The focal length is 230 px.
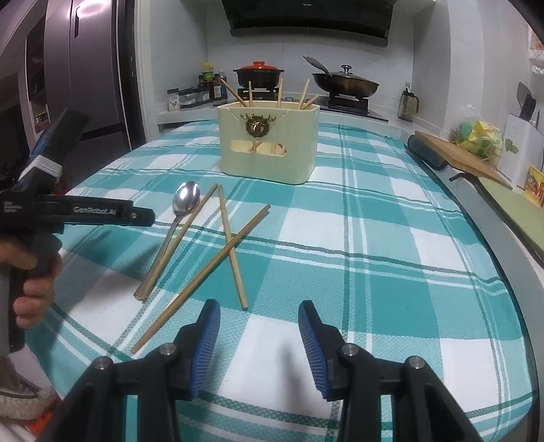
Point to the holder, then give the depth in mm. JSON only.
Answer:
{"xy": [269, 146], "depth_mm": 356}

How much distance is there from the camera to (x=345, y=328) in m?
0.166

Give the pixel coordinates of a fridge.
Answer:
[86, 59]

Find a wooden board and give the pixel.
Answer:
[461, 153]

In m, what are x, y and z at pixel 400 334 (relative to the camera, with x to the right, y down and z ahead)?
(0.112, 0.092, 0.156)

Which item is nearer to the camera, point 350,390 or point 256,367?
point 350,390

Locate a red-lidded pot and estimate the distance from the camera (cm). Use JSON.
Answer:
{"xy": [258, 72], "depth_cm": 92.0}

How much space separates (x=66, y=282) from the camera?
0.181 meters

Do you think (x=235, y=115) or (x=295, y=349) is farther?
(x=235, y=115)

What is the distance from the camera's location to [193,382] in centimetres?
5.9

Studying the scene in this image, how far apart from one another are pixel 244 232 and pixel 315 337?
0.186 meters

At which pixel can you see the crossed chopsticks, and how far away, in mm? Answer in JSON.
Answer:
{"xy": [230, 243], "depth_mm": 241}

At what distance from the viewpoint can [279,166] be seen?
1.202ft

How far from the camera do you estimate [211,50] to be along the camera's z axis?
1.142 m

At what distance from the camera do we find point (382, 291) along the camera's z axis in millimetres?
197

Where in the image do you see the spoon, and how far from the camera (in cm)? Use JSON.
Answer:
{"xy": [186, 202], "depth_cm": 29.8}

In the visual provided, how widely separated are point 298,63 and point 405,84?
2.093ft

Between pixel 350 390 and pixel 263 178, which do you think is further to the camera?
pixel 263 178

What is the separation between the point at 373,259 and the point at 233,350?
6.85 inches

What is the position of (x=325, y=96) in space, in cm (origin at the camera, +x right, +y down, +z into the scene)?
(32.5, -74.7, 121.1)

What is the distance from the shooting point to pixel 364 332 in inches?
6.35

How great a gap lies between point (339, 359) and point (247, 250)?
0.181m

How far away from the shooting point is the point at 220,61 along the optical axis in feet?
3.880
